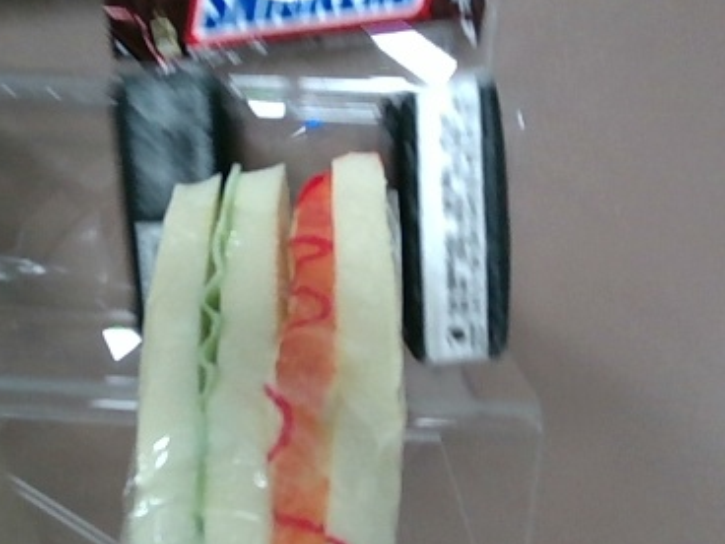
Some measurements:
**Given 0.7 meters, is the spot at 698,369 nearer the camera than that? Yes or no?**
yes

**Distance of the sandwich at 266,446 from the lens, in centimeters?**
11.9 centimeters

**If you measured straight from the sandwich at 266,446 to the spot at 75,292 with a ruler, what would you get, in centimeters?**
24.8 centimeters

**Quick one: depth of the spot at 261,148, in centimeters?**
32.9 centimeters

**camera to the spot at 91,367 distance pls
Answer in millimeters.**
345 millimeters

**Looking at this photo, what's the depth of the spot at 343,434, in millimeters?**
122 millimeters

